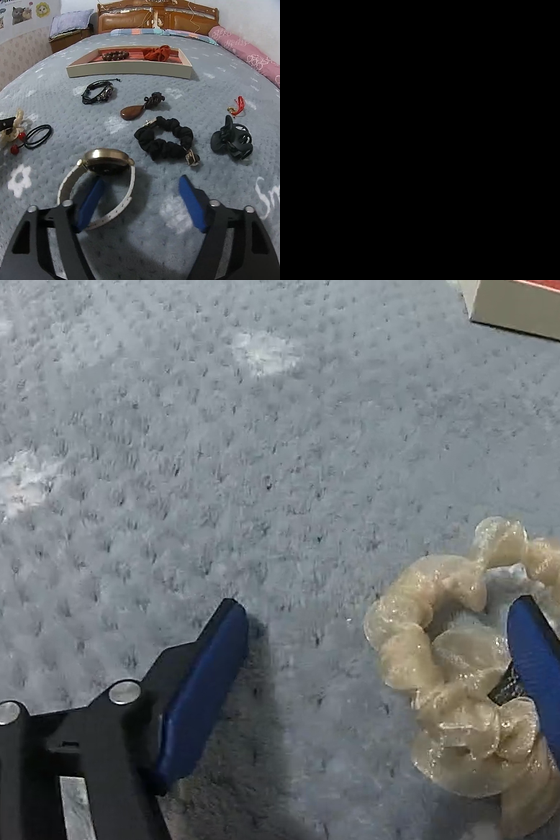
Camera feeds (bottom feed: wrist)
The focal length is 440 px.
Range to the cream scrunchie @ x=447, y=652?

around 0.112 metres

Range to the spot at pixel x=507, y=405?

around 0.181 metres

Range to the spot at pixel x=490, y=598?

around 0.124 metres

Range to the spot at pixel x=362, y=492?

around 0.154 metres

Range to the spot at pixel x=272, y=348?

around 0.199 metres

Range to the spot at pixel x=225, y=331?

around 0.207 metres

